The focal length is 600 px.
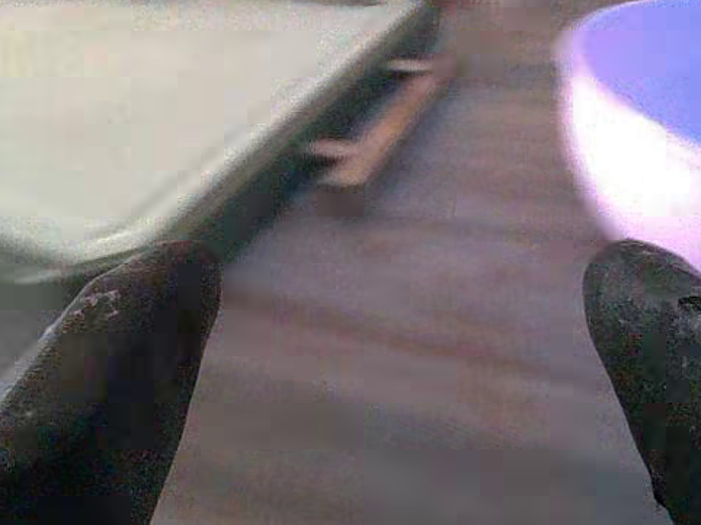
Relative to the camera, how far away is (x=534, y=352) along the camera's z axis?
0.162 m

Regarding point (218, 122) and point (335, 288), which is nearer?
point (335, 288)

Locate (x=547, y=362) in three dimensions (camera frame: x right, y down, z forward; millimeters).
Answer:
(54, 27, 159)

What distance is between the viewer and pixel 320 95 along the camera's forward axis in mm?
245

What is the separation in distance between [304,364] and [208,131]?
10.7 cm

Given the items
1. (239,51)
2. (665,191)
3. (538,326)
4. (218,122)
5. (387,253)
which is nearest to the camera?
(665,191)

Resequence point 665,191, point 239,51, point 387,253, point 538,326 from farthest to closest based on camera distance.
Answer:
point 239,51 > point 387,253 > point 538,326 > point 665,191

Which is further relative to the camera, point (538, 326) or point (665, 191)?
point (538, 326)

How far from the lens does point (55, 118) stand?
9.37 inches

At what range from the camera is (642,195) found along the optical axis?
14.0 centimetres

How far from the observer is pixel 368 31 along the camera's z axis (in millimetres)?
305

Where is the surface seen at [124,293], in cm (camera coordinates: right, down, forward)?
(-2.8, 0.4, 7.5)

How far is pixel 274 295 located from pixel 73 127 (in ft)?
0.380

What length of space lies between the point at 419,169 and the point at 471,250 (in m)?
0.053

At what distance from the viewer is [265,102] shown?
24.2 centimetres

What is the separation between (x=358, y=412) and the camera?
0.495ft

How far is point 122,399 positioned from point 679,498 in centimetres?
6.7

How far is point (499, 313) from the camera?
0.173m

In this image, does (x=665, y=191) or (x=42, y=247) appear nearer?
(x=665, y=191)

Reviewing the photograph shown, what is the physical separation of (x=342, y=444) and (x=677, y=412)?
0.289 feet

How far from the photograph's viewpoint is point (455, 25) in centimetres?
35.4

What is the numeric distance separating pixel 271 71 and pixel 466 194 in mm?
111

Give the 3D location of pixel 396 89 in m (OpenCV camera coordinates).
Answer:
(0.022, -0.082, 0.276)
